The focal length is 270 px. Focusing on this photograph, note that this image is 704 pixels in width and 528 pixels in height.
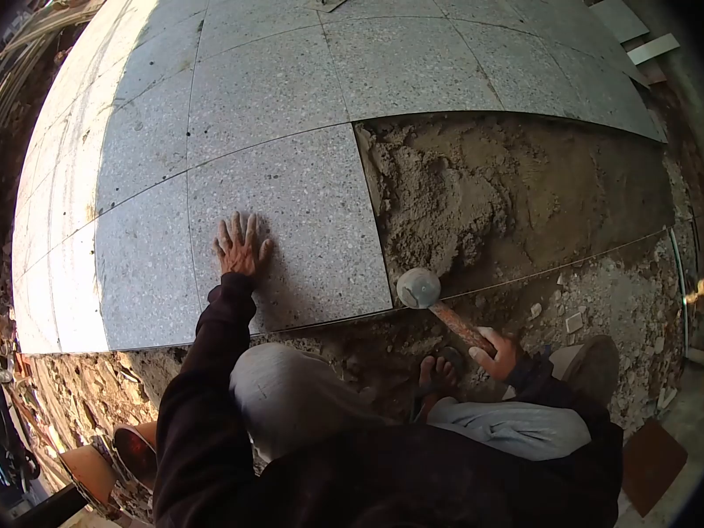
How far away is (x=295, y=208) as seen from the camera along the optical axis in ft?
1.710

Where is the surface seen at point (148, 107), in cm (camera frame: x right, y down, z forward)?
(-61.9, -49.0, 55.1)

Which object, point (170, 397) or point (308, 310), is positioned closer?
point (170, 397)

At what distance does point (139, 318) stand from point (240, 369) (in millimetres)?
447

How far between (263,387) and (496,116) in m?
0.762

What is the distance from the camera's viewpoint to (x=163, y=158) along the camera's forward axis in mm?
536

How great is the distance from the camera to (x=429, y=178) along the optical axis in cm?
54.6

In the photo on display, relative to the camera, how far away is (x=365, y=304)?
51.0 centimetres

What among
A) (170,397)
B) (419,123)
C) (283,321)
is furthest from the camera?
(419,123)

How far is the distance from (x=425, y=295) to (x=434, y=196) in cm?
27.0

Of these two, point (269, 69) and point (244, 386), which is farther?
point (269, 69)

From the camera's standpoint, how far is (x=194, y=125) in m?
0.539

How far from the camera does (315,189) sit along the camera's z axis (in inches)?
20.58

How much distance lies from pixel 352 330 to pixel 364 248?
17.3cm

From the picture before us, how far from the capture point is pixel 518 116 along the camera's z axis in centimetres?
56.2

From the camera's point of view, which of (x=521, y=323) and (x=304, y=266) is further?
(x=521, y=323)

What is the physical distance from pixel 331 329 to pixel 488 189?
458 millimetres

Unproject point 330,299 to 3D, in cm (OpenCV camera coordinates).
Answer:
(-4.1, 6.8, 51.2)

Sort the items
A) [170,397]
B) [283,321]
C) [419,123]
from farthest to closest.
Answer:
[419,123]
[283,321]
[170,397]

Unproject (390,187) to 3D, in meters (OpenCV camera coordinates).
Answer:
(0.080, -0.158, 0.545)

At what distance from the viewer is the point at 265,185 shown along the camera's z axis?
1.723 ft

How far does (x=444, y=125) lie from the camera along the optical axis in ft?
1.878

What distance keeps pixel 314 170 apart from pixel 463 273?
37.8 centimetres
